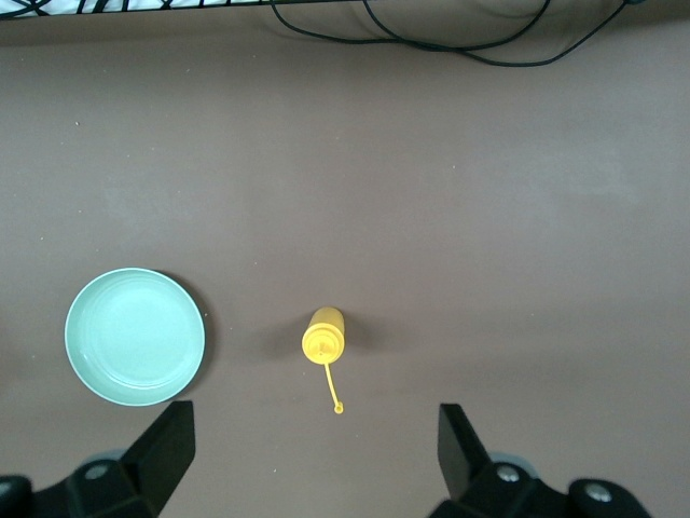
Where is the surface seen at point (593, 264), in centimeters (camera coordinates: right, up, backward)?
(36.1, -0.6, -60.8)

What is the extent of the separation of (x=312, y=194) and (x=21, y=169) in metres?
0.425

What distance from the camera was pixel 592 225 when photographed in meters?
0.605

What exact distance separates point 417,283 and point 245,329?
0.858 feet

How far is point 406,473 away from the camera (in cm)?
62.3

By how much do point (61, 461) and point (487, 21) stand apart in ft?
2.958

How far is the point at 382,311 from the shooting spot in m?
0.611

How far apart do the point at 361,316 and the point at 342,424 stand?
0.541 feet

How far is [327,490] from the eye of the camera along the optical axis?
2.051 feet

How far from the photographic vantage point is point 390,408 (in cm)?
61.8

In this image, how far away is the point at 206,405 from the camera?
0.618 m

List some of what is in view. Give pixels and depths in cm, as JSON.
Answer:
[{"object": "bottle", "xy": [323, 335], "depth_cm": 46.2}]

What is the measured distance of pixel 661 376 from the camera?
2.023 ft

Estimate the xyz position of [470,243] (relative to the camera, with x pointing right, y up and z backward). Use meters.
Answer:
(0.178, 0.025, -0.606)

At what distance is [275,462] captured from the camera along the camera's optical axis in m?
0.623
